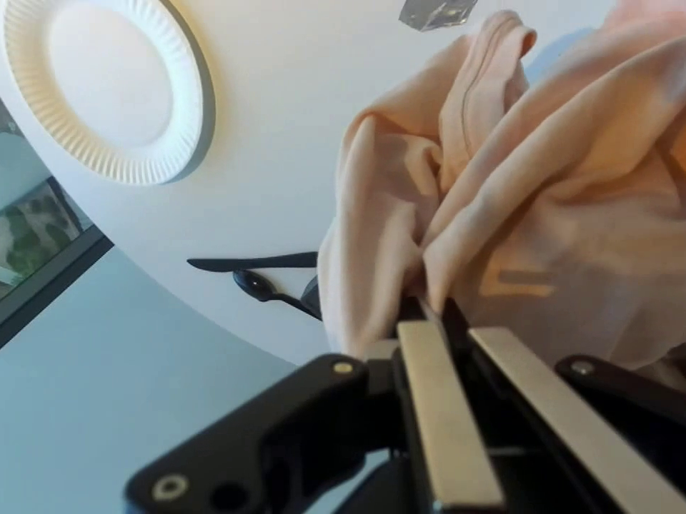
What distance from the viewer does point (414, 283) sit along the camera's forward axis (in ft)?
0.534

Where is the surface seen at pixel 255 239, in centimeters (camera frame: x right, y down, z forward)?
(-9.9, -2.0, 59.0)

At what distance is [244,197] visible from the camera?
1.839ft

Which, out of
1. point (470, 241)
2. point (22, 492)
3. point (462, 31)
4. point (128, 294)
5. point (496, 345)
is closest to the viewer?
point (496, 345)

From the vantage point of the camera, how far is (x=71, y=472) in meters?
1.066

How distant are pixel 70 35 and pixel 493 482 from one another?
1.910ft

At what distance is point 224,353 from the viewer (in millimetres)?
1226

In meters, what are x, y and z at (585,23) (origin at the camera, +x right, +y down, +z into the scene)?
(0.170, -0.164, 0.372)

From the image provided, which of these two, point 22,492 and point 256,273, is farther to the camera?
point 22,492

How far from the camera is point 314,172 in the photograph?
1.690 ft

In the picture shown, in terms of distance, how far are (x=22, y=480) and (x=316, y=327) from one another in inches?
34.00

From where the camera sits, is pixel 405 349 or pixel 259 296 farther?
pixel 259 296

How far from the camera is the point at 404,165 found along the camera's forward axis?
17.5 cm

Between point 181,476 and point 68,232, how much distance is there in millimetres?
2289

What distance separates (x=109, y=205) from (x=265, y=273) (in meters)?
0.214

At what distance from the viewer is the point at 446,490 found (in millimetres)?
73

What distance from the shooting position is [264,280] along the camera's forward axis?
0.621 meters
